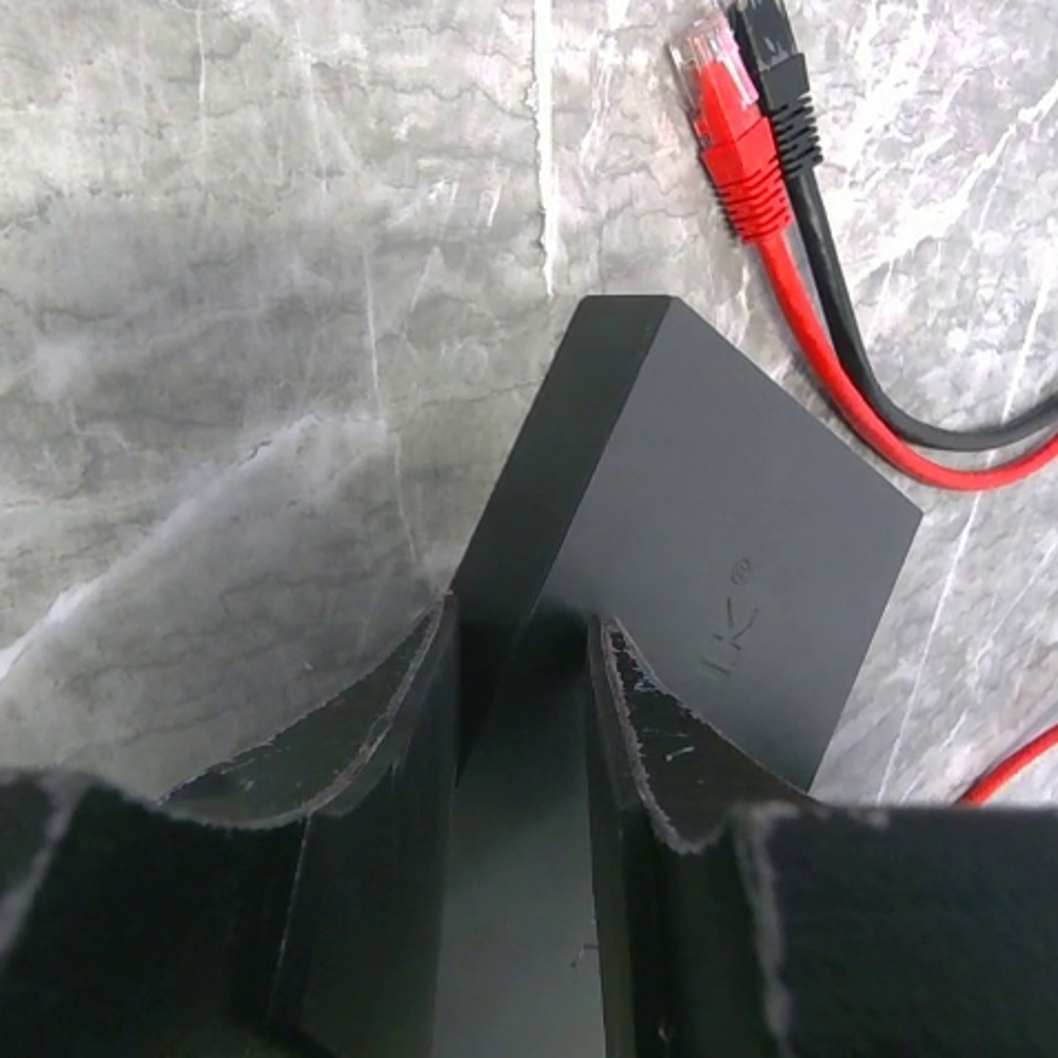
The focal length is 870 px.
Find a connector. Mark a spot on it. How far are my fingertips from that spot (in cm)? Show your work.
Where the fingertips would meet: pixel (528, 634), depth ≈ 14.9 cm
Connector: pixel (730, 127), depth ≈ 16.8 cm
Forward = object depth − fingertip depth = 16.8 − 14.9 = 1.9 cm
Right of the fingertips ≈ 3.9 cm
Down from the fingertips ≈ -9.6 cm
Straight-line distance = √(forward² + right² + down²) = √(1.9² + 3.9² + (-9.6)²) = 10.5 cm
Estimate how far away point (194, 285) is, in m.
0.12
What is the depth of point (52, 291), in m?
0.11
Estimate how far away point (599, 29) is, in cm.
15.6
